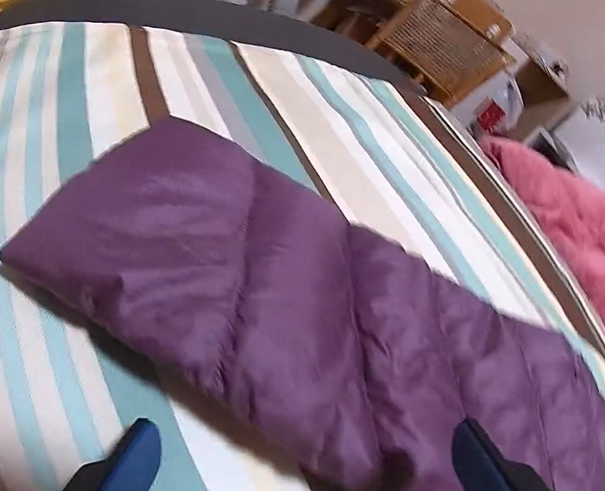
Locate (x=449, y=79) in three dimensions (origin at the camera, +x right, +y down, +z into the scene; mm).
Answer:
(471, -563, 1174)

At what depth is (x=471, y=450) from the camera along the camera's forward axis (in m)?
0.09

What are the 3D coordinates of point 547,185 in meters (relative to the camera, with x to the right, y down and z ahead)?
(0.358, -0.104, 0.512)

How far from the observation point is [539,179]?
51.6 centimetres

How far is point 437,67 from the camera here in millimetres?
1205

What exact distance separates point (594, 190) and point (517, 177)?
1.054 ft

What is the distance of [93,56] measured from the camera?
251 millimetres

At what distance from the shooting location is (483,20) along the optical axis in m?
1.53

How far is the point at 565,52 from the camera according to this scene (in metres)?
1.98

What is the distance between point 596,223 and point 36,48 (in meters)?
0.80

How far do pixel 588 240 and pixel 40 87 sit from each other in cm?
63.6

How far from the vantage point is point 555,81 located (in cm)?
192.1

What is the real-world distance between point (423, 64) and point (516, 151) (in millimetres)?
848

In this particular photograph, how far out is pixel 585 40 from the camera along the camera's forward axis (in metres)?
1.86

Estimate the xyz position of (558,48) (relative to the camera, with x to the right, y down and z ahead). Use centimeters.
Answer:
(162.9, -138.6, 200.7)

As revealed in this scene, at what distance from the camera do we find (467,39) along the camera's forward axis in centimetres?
113.7

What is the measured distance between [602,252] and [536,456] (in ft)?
1.55
